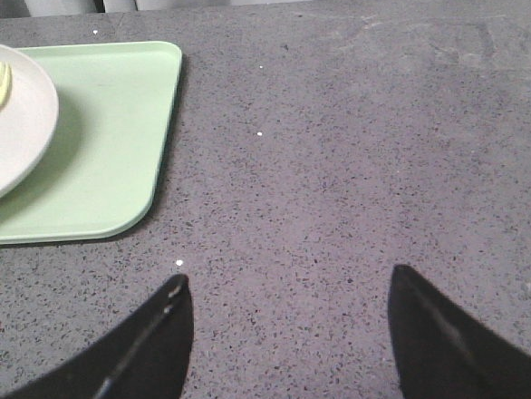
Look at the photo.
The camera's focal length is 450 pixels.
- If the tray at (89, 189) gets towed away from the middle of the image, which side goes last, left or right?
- right
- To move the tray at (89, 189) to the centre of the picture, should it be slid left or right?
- right
